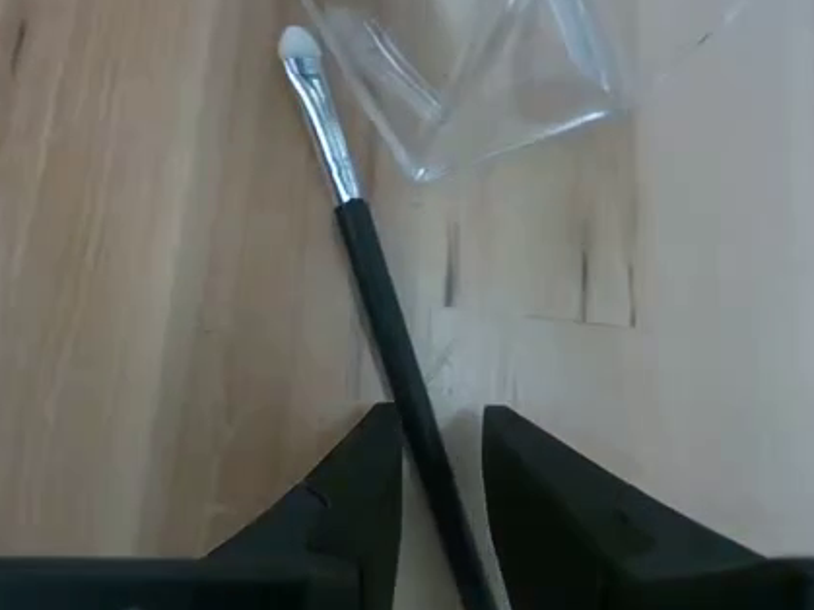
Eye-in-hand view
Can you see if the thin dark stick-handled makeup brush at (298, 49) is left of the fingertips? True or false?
true
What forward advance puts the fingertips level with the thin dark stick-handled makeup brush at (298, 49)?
Approximately 3.3 centimeters.
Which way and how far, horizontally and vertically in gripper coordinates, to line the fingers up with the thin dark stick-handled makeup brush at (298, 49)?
2.6 centimeters to the left; 6.1 centimeters up.
